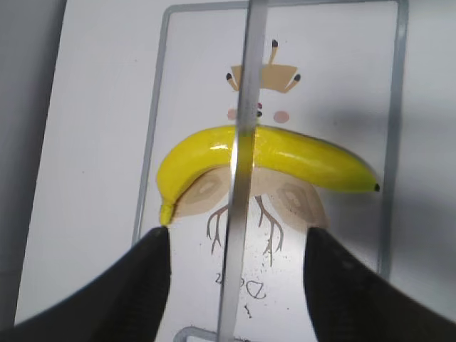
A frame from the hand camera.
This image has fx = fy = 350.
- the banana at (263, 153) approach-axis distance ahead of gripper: 16 cm
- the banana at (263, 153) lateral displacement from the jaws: 2 cm to the right
